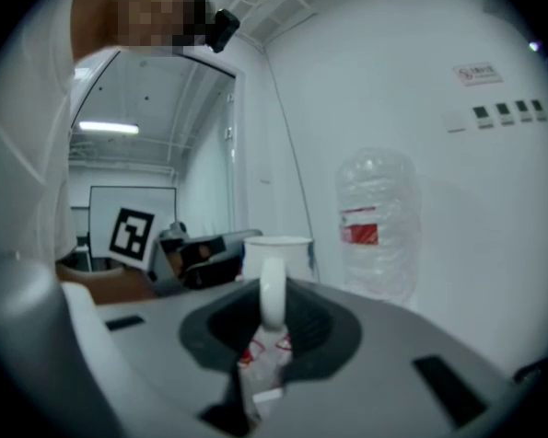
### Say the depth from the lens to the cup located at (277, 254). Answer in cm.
10.9 cm.

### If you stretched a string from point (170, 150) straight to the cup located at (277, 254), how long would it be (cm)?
424.7 cm.

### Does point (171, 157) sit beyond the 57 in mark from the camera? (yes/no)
Yes.

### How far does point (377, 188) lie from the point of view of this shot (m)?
0.302 m.

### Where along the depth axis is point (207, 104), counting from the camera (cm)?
207.7 cm.

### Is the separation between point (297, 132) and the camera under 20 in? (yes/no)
No.

